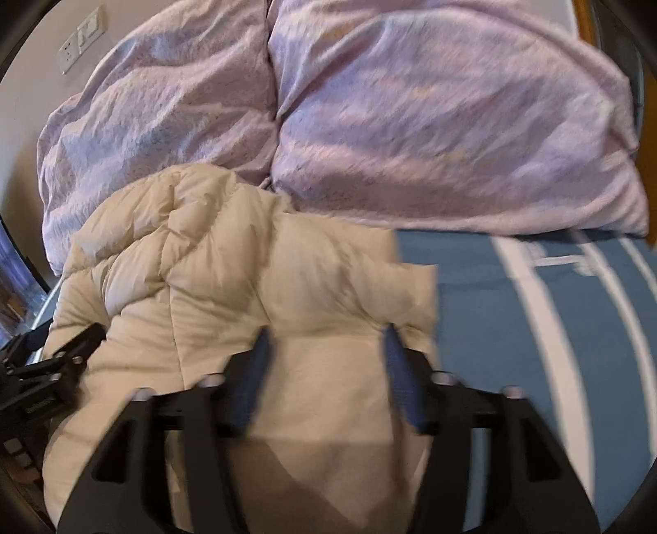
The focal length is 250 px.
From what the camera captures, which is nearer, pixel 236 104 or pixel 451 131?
pixel 451 131

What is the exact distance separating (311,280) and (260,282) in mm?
27

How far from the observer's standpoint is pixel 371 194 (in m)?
0.225

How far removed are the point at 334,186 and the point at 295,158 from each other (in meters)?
0.050

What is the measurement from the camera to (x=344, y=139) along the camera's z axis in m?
0.210

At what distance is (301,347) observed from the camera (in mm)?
110

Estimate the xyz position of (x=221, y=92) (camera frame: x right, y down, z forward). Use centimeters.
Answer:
(-11.4, -18.8, 20.7)

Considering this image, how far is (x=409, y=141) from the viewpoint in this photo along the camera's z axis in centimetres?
18.9

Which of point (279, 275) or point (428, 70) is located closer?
point (279, 275)

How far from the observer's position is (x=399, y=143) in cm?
19.3

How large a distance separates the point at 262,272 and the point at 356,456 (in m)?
0.097

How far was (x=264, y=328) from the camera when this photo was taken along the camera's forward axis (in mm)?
110

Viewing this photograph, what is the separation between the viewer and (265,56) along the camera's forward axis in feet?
0.671

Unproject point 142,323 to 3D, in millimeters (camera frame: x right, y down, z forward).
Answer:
(-99, 30, 107)

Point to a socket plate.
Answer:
[82,37]

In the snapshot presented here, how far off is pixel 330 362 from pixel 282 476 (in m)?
0.053

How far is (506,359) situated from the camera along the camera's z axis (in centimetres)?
12.9

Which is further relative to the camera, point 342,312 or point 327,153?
point 327,153
